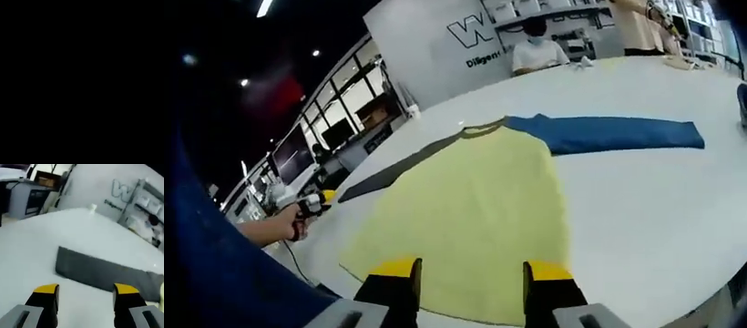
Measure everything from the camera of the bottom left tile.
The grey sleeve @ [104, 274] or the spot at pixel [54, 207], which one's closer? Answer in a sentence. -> Of the spot at pixel [54, 207] and the grey sleeve @ [104, 274], the lower depth value goes to the grey sleeve @ [104, 274].
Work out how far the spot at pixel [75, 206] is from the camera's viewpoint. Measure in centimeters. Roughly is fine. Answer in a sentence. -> From the lens, the spot at pixel [75, 206] is about 253 cm away.
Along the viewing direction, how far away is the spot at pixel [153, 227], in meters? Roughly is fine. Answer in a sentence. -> The estimated depth of the spot at pixel [153, 227] from the camera is 2.33 m.
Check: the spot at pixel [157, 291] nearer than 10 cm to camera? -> No
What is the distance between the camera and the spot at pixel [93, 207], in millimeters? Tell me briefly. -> The depth of the spot at pixel [93, 207] is 843 mm.
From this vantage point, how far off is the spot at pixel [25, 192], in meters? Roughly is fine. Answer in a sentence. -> The range from the camera to the spot at pixel [25, 192] is 1.43 m.
